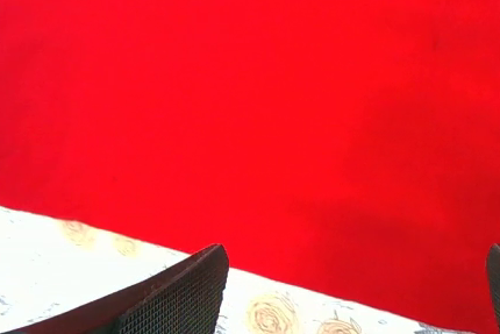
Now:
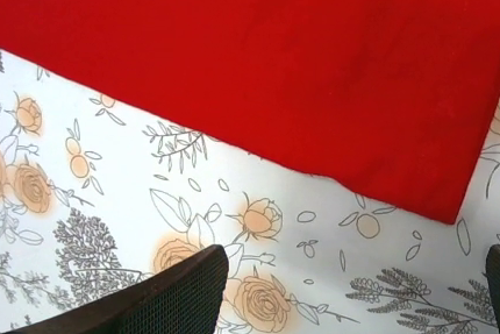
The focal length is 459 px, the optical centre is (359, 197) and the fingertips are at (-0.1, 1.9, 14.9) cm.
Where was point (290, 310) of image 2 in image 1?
out of view
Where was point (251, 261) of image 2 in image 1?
[332, 306]
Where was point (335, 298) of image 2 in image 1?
out of view
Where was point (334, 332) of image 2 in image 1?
out of view
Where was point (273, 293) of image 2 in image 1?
[350, 332]
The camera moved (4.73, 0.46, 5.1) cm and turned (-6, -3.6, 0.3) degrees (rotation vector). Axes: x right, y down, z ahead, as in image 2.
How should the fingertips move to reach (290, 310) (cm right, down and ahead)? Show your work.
Same point in image 1: out of view, so can't triangulate
Depth ≈ 19.2 cm
Right of the camera = (x − centre x) × depth ÷ focal length = (290 − 359) × 19.2 ÷ 459 = -2.9 cm
Down from the camera = (y − centre y) × depth ÷ focal length = (310 − 197) × 19.2 ÷ 459 = 4.7 cm
Offset = (right, down, depth) − fingertips = (-2.9, 4.7, 19.2) − (-0.1, 1.9, 14.9) = (-2.8, 2.8, 4.3) cm
Would the fingertips close on that exact spot? no
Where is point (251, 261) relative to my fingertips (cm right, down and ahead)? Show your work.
Same point in image 1: (332, 306)
Lens distortion: small
Corrected for the turn = (332, 306) rotated by (6, 3.6, -0.3) degrees = (362, 256)
Parallax in x = 362 − 251 = 111 px
Pixels from centre = 362 − 359 = 3 px
Depth = (focal length × move right − pixels from centre × move ahead) ÷ parallax = (459 × 4.73 − 3 × 5.1) ÷ 111 = (2171.07 − 15.3) ÷ 111 = 2155.77 ÷ 111 = 19.4 cm
Right of the camera = (x − centre x) × depth ÷ focal length = (251 − 359) × 19.4 ÷ 459 = -4.6 cm
Down from the camera = (y − centre y) × depth ÷ focal length = (261 − 197) × 19.4 ÷ 459 = 2.7 cm
Offset = (right, down, depth) − fingertips = (-4.6, 2.7, 19.4) − (-0.1, 1.9, 14.9) = (-4.5, 0.8, 4.5) cm
Would the fingertips close on that exact spot? no
